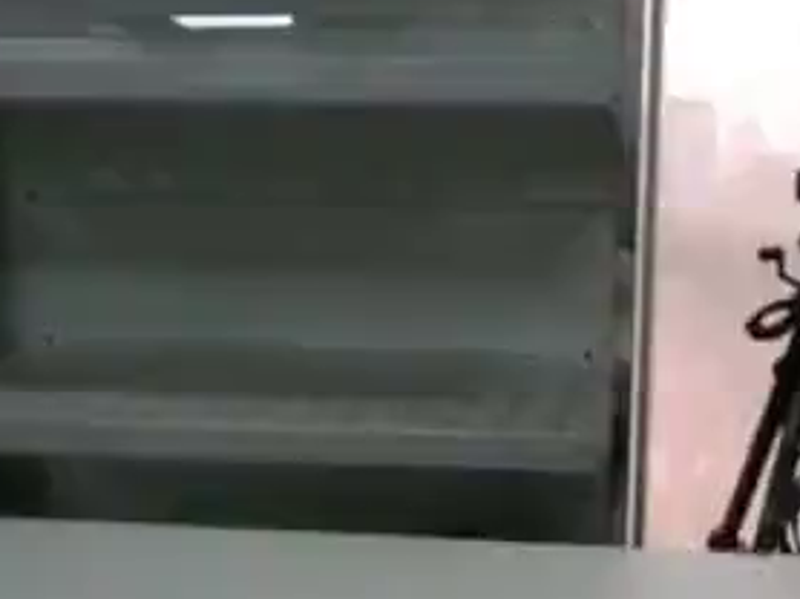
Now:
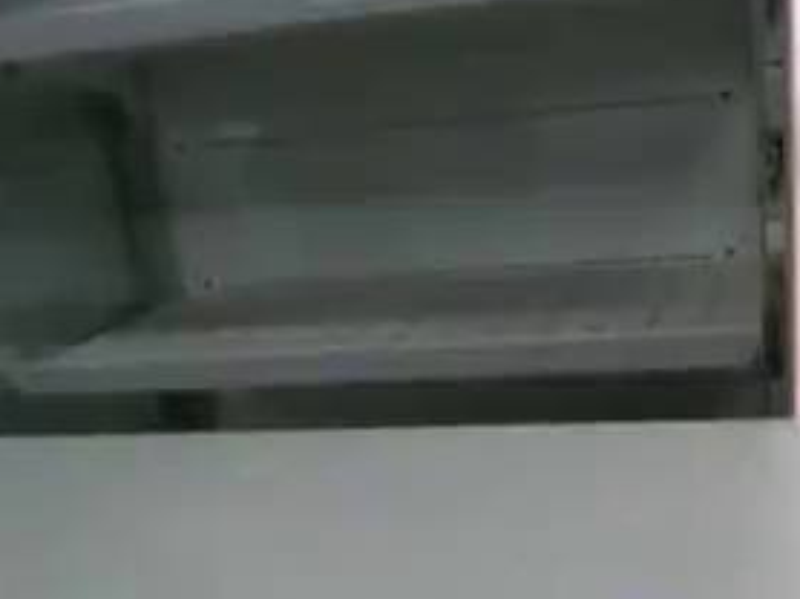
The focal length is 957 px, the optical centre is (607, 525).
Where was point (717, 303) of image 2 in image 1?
[570, 408]
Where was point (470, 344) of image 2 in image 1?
[320, 429]
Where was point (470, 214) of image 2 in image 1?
[332, 296]
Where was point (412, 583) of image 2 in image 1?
out of view
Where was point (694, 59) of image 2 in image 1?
[563, 172]
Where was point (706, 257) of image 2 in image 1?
[563, 359]
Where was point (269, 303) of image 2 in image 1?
[111, 367]
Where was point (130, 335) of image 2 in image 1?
out of view
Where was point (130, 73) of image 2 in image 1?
out of view
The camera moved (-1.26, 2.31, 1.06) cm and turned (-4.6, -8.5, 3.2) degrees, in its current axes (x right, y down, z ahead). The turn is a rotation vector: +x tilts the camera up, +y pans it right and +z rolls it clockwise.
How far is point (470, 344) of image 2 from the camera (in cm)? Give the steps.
Match in image 1: (320, 429)
Lens distortion: small
Without the rotation = (320, 429) rotated by (4.6, 8.5, -3.2) degrees = (460, 367)
Shift in y = 367 - 344 = 23 px
Pixels from centre = 367 - 525 = -158 px
Depth = (focal length * move down - pixels from centre * move ahead) / shift = (957 * 2.31 - (-158) * 1.06) / 23 = (2210.67 - (-167.48)) / 23 = 2378.15 / 23 = 103.4 cm
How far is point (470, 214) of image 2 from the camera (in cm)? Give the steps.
Match in image 1: (332, 296)
Lens distortion: small
Without the rotation = (332, 296) rotated by (4.6, 8.5, -3.2) degrees = (462, 233)
Shift in y = 233 - 214 = 19 px
Pixels from centre = 233 - 525 = -292 px
Depth = (focal length * move down - pixels from centre * move ahead) / shift = (957 * 2.31 - (-292) * 1.06) / 19 = (2210.67 - (-309.52)) / 19 = 2520.19 / 19 = 132.6 cm
